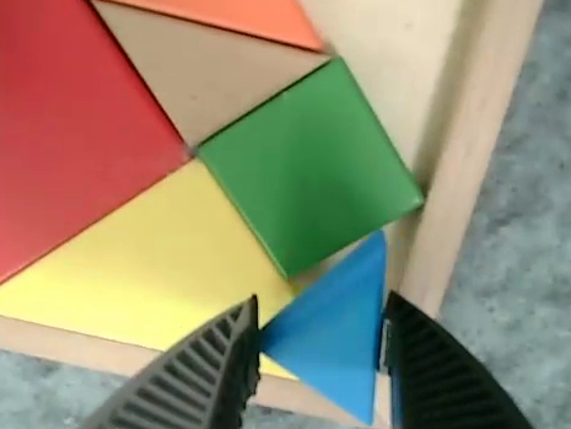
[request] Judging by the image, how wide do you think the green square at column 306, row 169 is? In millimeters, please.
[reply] 36 mm
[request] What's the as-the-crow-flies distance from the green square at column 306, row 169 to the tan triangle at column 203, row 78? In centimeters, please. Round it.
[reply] 3 cm
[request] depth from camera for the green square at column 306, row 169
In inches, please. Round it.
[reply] 5 in
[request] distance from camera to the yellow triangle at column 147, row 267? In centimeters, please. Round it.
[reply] 13 cm
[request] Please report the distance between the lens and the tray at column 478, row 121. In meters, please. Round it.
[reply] 0.11 m
